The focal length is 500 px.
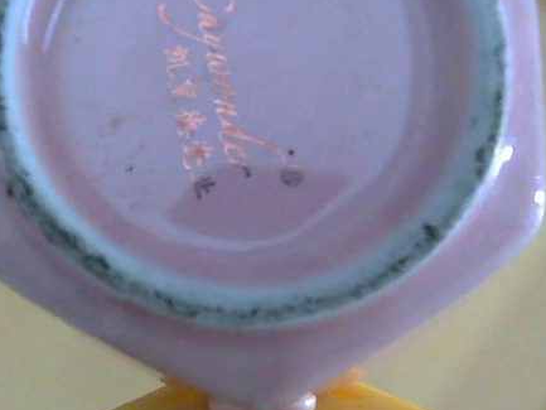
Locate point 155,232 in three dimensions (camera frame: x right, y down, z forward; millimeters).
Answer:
(-15, 4, 62)

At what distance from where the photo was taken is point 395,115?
0.216 feet

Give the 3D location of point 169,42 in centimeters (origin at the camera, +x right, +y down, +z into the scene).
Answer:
(-1.4, -2.1, 6.5)

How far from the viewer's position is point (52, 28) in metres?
0.06

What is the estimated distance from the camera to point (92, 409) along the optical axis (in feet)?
0.65

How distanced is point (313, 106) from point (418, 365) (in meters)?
0.18

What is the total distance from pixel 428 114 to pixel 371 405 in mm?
44

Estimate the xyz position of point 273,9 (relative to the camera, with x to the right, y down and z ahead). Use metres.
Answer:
(0.000, -0.026, 0.065)

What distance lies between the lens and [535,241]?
22.6cm

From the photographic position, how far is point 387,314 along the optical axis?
0.06 metres

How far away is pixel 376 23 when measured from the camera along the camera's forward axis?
66 millimetres

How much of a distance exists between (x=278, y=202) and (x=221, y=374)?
0.02 meters

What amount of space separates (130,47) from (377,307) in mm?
47

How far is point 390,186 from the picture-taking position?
6.5cm

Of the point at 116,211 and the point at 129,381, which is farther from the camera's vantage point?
the point at 129,381

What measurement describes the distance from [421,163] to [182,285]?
34mm

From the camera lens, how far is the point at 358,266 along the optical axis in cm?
6.2

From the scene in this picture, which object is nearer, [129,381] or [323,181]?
[323,181]

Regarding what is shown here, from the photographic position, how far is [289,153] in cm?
6.4
